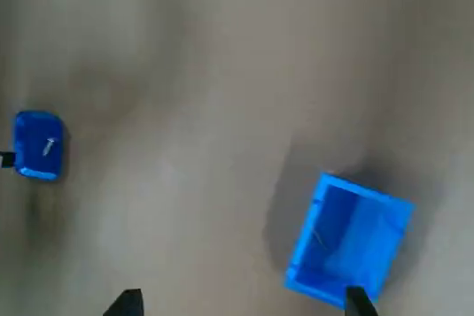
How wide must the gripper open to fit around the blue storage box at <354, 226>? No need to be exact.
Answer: Roughly 11 centimeters.
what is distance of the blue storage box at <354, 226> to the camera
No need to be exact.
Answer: Maybe 49 centimeters.
